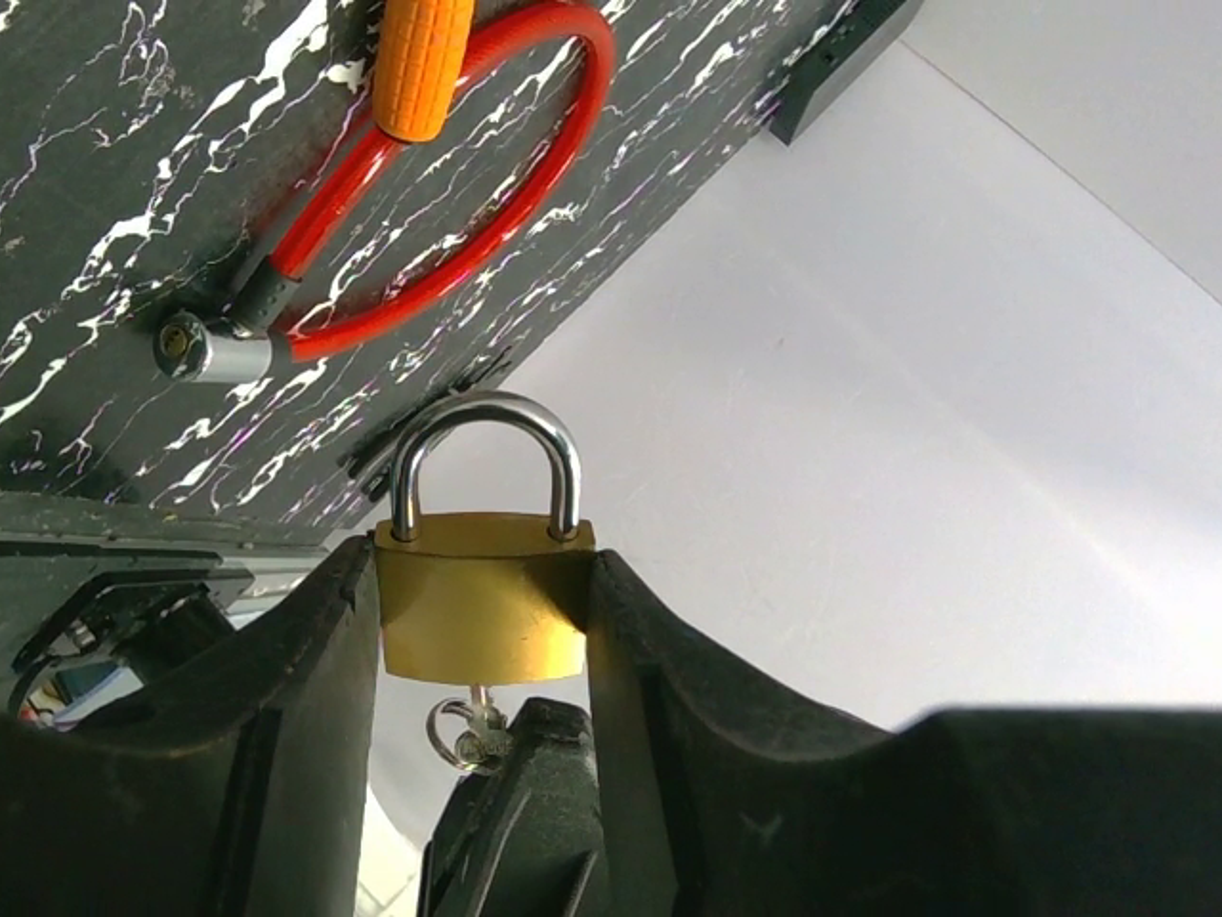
**vertically in the picture, does the steel shackle seen at column 535, row 425 go down or up to reach the brass padlock seen at column 478, row 572?
Options: down | up**
down

**Is the brass padlock seen at column 478, row 572 more than 60 millimeters wide?
Options: Yes | No**
No

